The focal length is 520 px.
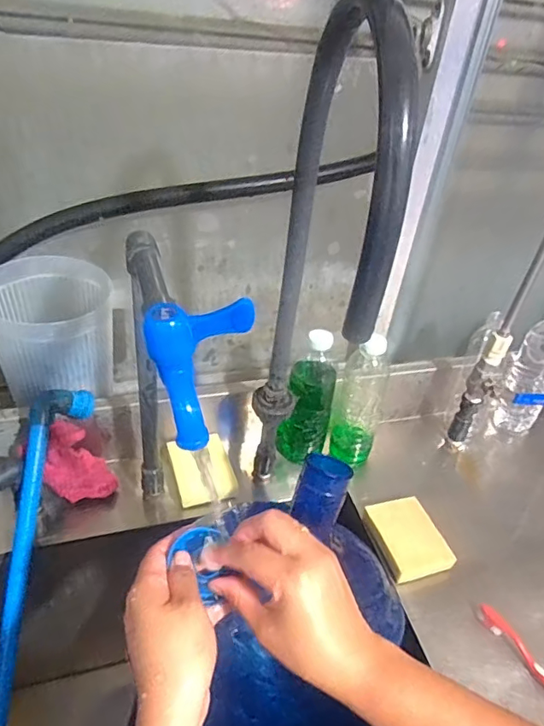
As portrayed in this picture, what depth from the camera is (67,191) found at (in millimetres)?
626

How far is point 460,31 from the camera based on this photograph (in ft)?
1.920

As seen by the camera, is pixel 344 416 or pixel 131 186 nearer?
pixel 131 186

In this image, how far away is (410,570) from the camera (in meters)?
0.603

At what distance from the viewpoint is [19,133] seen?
0.579 m

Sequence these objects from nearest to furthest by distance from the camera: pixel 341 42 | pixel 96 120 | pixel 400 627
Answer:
pixel 341 42
pixel 400 627
pixel 96 120

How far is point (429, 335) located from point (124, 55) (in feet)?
1.961

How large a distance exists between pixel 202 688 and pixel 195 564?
0.287ft

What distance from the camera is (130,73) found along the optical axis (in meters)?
0.569

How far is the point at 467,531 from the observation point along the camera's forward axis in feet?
2.163

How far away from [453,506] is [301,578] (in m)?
0.435

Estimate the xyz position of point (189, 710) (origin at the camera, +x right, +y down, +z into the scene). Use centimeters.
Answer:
(-5.0, 20.9, 30.8)

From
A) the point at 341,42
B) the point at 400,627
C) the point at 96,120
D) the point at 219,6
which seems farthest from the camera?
the point at 219,6

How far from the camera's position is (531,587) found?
2.029 feet

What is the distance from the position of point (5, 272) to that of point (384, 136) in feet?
1.692

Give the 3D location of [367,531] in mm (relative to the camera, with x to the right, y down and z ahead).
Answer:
(123, 216, 657)

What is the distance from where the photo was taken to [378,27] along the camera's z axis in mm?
283

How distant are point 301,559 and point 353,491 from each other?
16.09 inches

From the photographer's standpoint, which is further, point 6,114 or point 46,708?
point 46,708

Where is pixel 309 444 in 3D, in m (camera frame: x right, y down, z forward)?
(0.054, 0.117, 0.735)

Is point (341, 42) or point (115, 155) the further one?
point (115, 155)

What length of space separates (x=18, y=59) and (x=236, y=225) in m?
0.300

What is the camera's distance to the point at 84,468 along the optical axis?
63.1 centimetres
